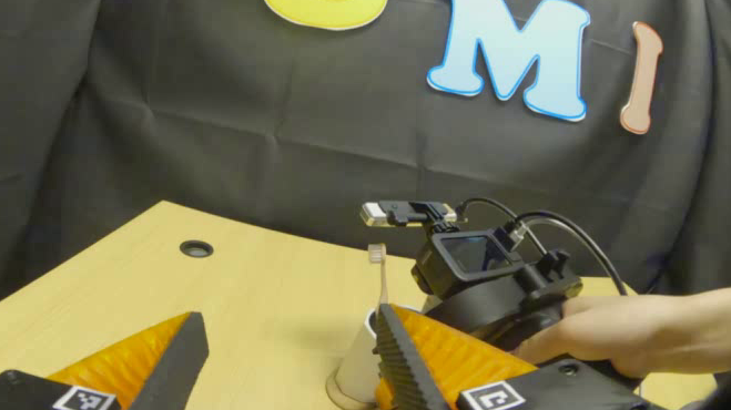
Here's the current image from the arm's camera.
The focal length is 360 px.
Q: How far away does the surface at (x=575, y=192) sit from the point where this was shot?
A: approx. 34.6 in
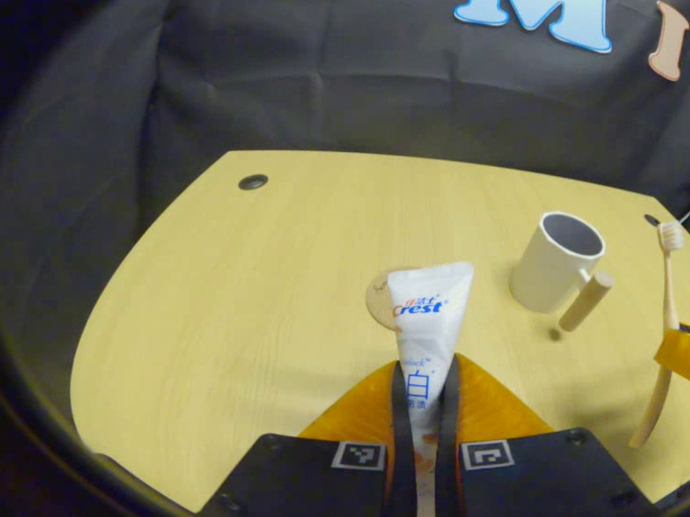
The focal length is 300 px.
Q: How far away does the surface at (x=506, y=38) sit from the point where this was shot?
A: approx. 17.1 in
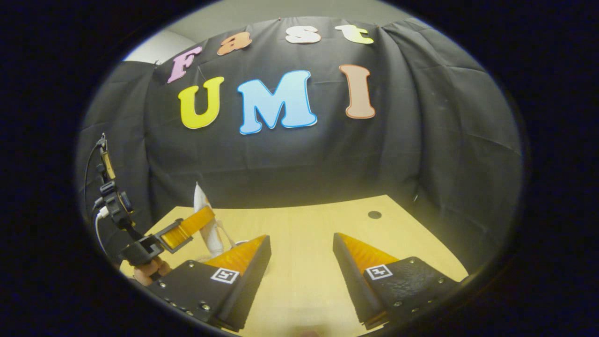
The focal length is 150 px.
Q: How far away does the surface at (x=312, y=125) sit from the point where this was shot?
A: approx. 23.1 in
